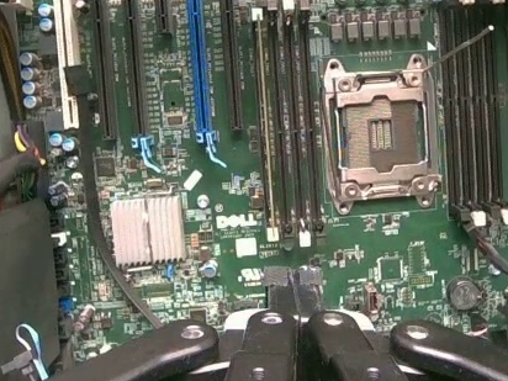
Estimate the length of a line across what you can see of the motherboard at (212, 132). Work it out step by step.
Actual size ≈ 30.7 cm
Edges: (47, 149), (507, 104)
Apparent size = √((507 - 47)² + (149 - 104)²) = 462 px
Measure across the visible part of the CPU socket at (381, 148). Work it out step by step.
Actual size ≈ 8.5 cm
Edges: (376, 71), (385, 197)
Apparent size = √((385 - 376)² + (197 - 71)²) = 126 px
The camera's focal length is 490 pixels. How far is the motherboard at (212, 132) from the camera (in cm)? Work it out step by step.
Depth = focal length × actual size / apparent size = 490 × 30.7 / 462 = 32.6 cm
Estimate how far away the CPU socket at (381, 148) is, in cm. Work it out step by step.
Depth = focal length × actual size / apparent size = 490 × 8.5 / 126 = 33.1 cm
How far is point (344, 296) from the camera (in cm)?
33.0
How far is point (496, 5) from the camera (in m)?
0.33
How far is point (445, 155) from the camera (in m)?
0.33
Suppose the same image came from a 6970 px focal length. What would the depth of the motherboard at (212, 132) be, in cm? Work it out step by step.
Depth = focal length × actual size / apparent size = 6970 × 30.7 / 462 = 463.2 cm
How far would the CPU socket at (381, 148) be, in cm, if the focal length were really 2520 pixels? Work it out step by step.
Depth = focal length × actual size / apparent size = 2520 × 8.5 / 126 = 170.0 cm
